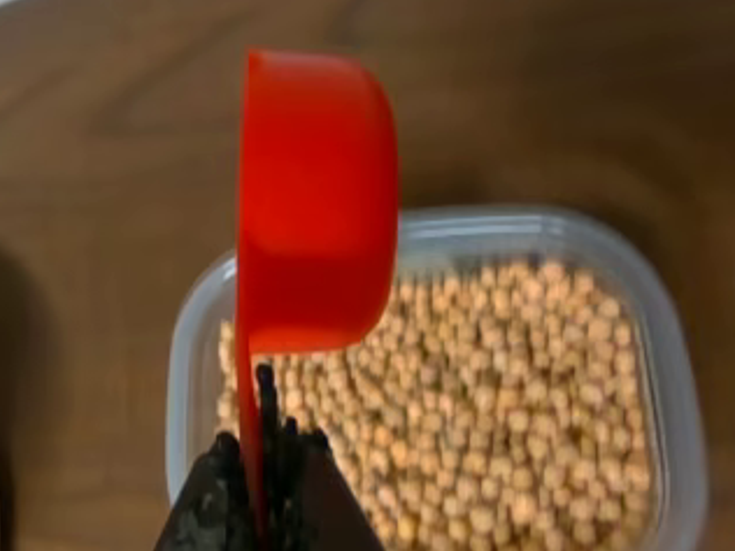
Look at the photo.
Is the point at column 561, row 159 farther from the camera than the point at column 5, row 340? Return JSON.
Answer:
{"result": false}
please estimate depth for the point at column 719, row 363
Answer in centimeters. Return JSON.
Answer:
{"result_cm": 28.3}
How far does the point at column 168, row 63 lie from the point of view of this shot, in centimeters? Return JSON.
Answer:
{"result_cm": 38.5}
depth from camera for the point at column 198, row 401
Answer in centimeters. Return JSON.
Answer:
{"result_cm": 26.4}
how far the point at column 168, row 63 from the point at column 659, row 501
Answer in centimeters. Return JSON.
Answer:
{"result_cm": 30.0}
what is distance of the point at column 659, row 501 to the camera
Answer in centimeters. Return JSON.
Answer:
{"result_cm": 22.1}
